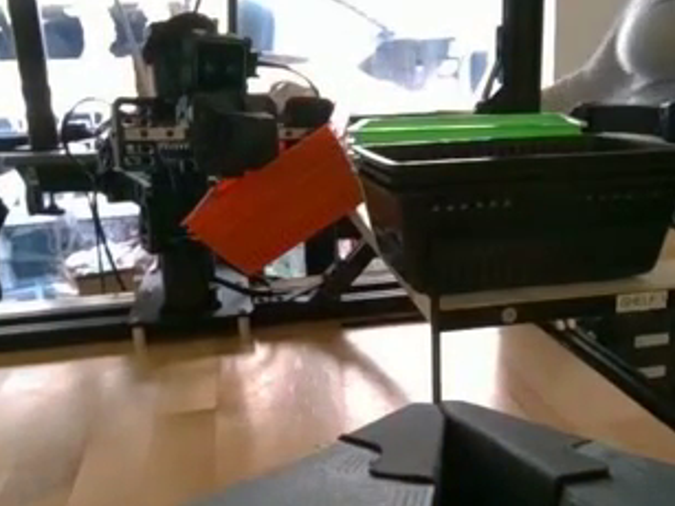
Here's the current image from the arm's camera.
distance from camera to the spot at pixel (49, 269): 303 cm.
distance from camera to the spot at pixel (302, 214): 65 cm.
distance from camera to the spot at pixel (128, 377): 67 cm.
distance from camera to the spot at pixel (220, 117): 58 cm.
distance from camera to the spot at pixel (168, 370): 68 cm.
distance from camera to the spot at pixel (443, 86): 342 cm.
